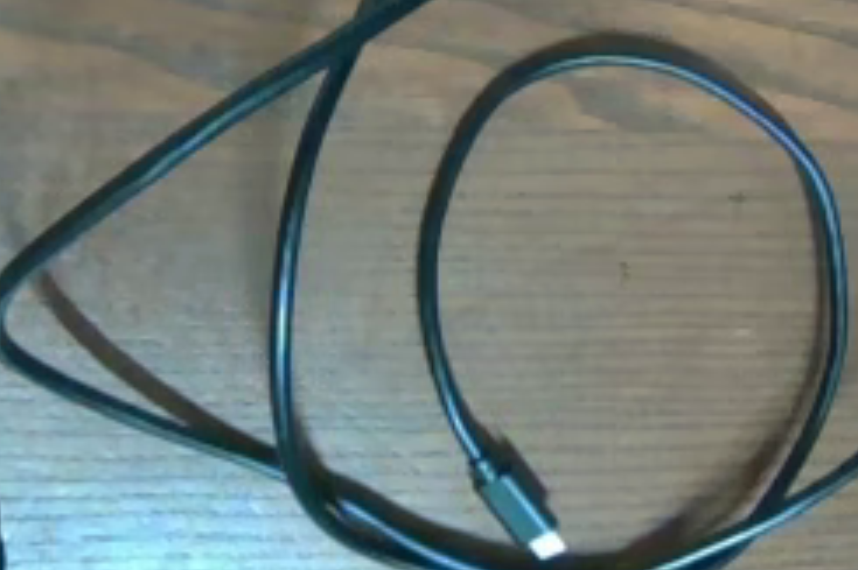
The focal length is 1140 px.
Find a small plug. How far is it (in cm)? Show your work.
Position in the image: (506, 484)
Edges: (488, 457), (556, 558)
Size in pixels = √((556 - 488)² + (558 - 457)²) = 122 px
Physical size ≈ 3.1 cm
Depth = focal length × physical size / size in pixels = 1140 × 3.1 / 122 = 29.0 cm
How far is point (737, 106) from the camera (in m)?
0.308
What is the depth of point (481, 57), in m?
0.288
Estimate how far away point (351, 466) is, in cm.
27.4
